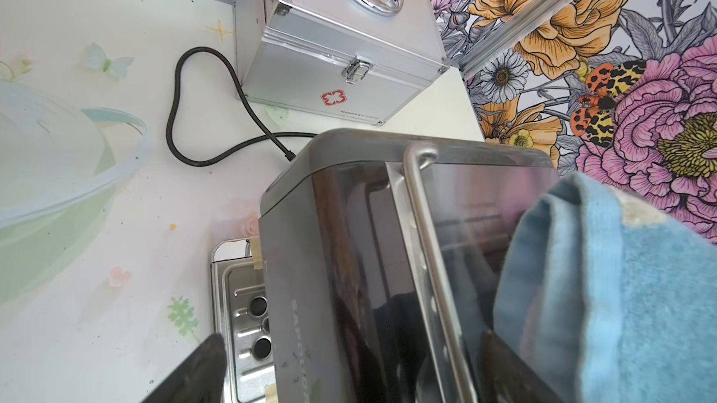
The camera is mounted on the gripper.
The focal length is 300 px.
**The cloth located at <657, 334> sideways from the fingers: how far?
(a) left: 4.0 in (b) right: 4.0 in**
b

